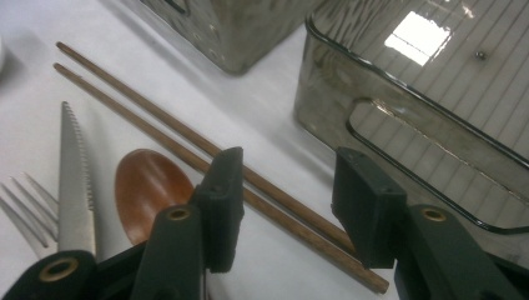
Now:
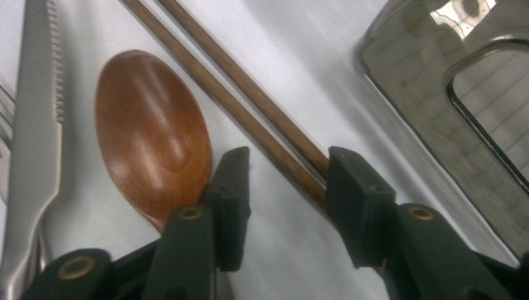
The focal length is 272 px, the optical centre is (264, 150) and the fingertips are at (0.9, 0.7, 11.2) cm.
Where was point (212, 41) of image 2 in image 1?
[190, 130]
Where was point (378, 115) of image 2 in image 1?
[321, 155]
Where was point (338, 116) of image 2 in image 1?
[292, 163]
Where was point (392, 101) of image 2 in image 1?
[327, 143]
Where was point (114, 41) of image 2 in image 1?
[122, 146]
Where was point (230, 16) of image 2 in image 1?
[200, 111]
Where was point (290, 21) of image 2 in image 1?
[243, 105]
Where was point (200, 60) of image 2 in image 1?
[184, 145]
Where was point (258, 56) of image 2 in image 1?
[225, 134]
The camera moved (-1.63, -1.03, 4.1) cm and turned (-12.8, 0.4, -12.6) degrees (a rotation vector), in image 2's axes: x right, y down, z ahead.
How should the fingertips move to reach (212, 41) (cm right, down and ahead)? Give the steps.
Match in image 1: (190, 130)
Lens distortion: small
Corrected for the turn = (190, 130) rotated by (12.8, -0.4, 12.6) degrees = (198, 50)
Disparity in x = 198 - 212 = -14 px
Pixels from centre = 198 - 264 = -66 px
Depth = (focal length * move right - pixels from centre * move ahead) / disparity = (272 * (-1.63) - (-66) * 4.1) / (-14) = (-443.36 - (-270.6)) / (-14) = -172.76 / (-14) = 12.3 cm
Right of the camera = (x - centre x) * depth / focal length = (212 - 264) * 12.3 / 272 = -2.4 cm
Down from the camera = (y - centre y) * depth / focal length = (41 - 150) * 12.3 / 272 = -4.9 cm
Offset = (right, down, depth) - fingertips = (-2.4, -4.9, 12.3) - (0.9, 0.7, 11.2) = (-3.3, -5.6, 1.1) cm
Between the fingers? no
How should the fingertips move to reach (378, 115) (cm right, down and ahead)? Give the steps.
Match in image 1: (321, 155)
Lens distortion: small
Corrected for the turn = (321, 155) rotated by (12.8, -0.4, 12.6) degrees = (324, 106)
Disparity in x = 324 - 378 = -54 px
Pixels from centre = 324 - 264 = 60 px
Depth = (focal length * move right - pixels from centre * move ahead) / disparity = (272 * (-1.63) - 60 * 4.1) / (-54) = (-443.36 - 246) / (-54) = -689.36 / (-54) = 12.8 cm
Right of the camera = (x - centre x) * depth / focal length = (378 - 264) * 12.8 / 272 = 5.4 cm
Down from the camera = (y - centre y) * depth / focal length = (115 - 150) * 12.8 / 272 = -1.6 cm
Offset = (right, down, depth) - fingertips = (5.4, -1.6, 12.8) - (0.9, 0.7, 11.2) = (4.5, -2.3, 1.6) cm
Between the fingers? no
